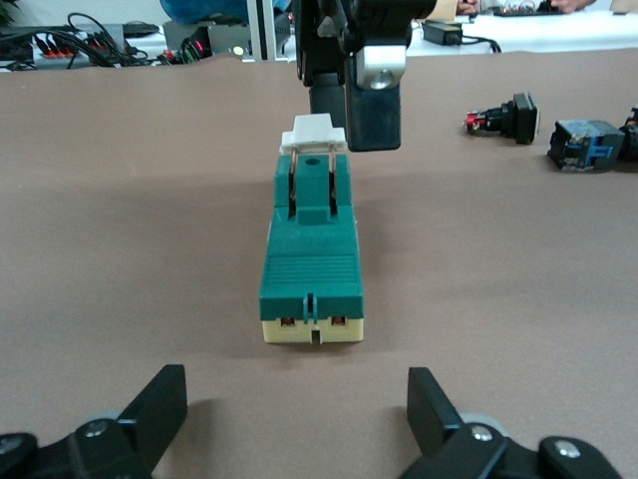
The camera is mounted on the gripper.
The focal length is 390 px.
[request] Quick one: the spot at pixel 461,155 or the spot at pixel 234,373, which is farther out from the camera?
[reply] spot at pixel 461,155
[request] Which is nearer to the camera, would you say: the spot at pixel 257,367 or the spot at pixel 495,302?
[reply] spot at pixel 257,367
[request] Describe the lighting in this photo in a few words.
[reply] Soft, even indoor lighting
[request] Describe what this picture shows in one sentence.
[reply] A green electrical switch with a white handle and cream base sits on a brown tabletop near black robot grippers, with smaller electrical parts to the right and cables in the background.
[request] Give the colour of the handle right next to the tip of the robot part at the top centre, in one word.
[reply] White
[request] How far from the load switch at 310,250 is the spot at pixel 76,400 (centimetres)? Digits only.
[reply] 11.4
